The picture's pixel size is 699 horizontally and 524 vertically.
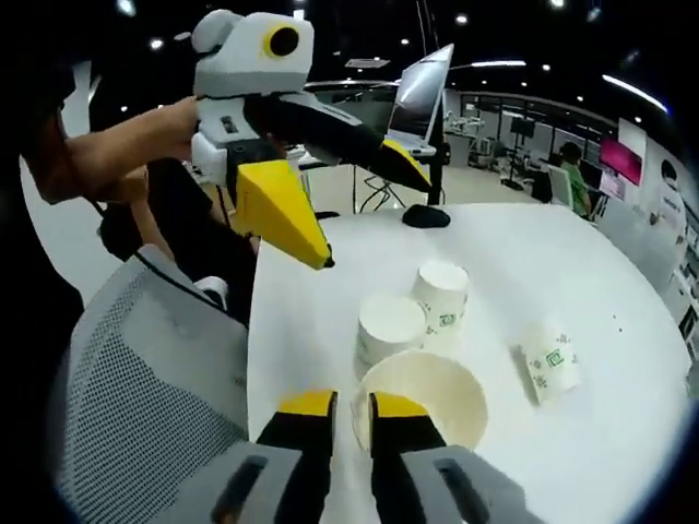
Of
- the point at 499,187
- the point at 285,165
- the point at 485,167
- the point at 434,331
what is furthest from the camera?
the point at 485,167

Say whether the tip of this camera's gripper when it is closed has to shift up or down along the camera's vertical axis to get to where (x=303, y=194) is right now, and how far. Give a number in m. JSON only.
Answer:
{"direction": "up", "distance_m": 0.087}

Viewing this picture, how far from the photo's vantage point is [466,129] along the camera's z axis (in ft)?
11.872

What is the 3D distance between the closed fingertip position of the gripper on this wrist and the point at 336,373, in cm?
10.7

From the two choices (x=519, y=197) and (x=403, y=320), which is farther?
(x=519, y=197)

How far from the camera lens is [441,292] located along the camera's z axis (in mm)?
192

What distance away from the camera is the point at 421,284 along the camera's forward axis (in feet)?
0.682

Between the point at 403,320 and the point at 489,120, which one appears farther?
the point at 489,120

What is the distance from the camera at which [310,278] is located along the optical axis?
345 mm

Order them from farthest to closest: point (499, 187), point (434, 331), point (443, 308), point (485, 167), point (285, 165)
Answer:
1. point (485, 167)
2. point (499, 187)
3. point (434, 331)
4. point (443, 308)
5. point (285, 165)

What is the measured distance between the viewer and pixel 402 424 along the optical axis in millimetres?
76

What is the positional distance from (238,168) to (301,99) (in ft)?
0.363

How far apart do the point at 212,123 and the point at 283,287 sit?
268 millimetres

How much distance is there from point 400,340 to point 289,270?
25.5 cm

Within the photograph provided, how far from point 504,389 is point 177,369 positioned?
0.327 m

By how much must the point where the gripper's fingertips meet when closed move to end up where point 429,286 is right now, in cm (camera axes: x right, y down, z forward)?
(6.0, -5.1, 7.0)

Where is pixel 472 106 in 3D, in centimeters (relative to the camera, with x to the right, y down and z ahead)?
(253.9, -362.8, 324.1)

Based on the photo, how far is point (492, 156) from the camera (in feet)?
11.634

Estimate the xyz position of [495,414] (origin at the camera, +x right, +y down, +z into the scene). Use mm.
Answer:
(144, 132, 167)

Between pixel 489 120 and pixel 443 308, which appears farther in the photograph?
pixel 489 120

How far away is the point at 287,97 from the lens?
12.6 cm

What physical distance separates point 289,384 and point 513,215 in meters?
0.677

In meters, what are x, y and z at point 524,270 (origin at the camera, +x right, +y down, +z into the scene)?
(0.319, -0.020, 0.333)

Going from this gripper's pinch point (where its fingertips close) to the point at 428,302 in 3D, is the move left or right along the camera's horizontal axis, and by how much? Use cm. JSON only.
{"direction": "right", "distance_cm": 6.2}

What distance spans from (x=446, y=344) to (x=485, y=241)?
279 millimetres

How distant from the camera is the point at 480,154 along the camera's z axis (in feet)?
12.088

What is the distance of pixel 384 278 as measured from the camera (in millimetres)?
335
